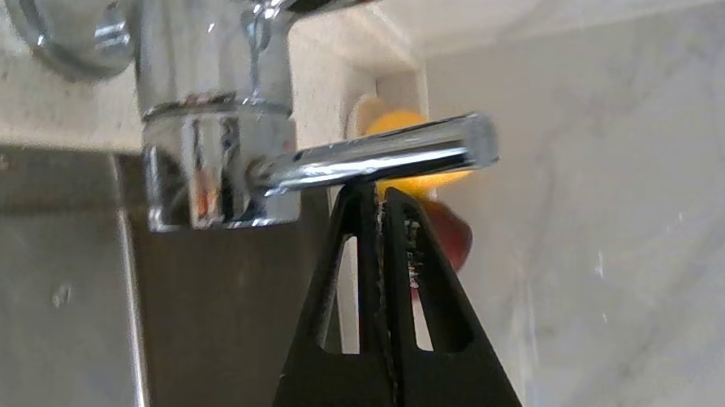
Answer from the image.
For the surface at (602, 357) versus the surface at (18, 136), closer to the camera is the surface at (18, 136).
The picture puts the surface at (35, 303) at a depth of forty centimetres.
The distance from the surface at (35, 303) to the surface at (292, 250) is twenty-one centimetres.
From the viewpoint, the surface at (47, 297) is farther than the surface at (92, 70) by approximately twenty-two centimetres.
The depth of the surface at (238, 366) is forty-five centimetres.
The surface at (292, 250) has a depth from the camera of forty-four centimetres.
